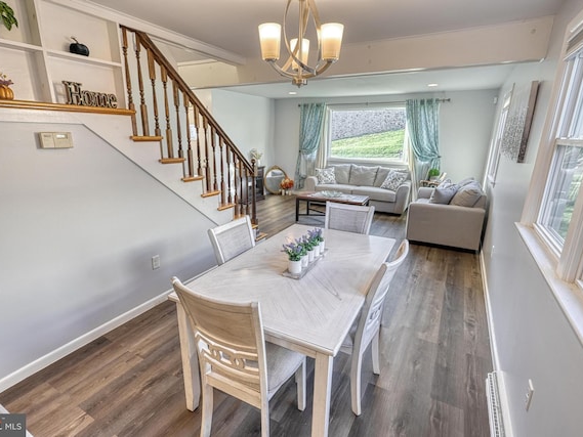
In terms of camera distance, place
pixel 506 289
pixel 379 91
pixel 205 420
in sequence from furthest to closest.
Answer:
1. pixel 379 91
2. pixel 506 289
3. pixel 205 420

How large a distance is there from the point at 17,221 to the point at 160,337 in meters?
1.20

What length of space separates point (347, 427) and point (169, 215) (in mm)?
2065

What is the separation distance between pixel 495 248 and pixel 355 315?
7.23 ft

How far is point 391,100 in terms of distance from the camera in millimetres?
6458

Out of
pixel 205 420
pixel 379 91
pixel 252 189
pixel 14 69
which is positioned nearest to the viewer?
pixel 205 420

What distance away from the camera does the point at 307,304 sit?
4.67ft

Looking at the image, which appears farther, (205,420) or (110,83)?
(110,83)

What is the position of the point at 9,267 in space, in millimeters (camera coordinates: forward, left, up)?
(1688, 1630, -284)

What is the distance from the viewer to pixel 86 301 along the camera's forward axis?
211 cm

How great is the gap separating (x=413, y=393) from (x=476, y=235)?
2859 mm

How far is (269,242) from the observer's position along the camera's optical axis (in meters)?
2.21

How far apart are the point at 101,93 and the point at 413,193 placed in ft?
19.6

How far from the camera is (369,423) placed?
1609mm

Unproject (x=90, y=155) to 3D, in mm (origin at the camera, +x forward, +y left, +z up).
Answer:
(1995, 1362, 430)

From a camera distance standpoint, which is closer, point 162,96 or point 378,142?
point 162,96

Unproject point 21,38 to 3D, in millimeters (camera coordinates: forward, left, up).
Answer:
(1822, 1687, 1124)

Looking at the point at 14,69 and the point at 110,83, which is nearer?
the point at 14,69

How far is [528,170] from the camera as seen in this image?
2186 mm

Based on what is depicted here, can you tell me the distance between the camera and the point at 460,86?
5389 mm

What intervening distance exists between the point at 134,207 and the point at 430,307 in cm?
267

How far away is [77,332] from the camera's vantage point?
2.08m

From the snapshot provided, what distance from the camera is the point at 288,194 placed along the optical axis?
24.4 feet
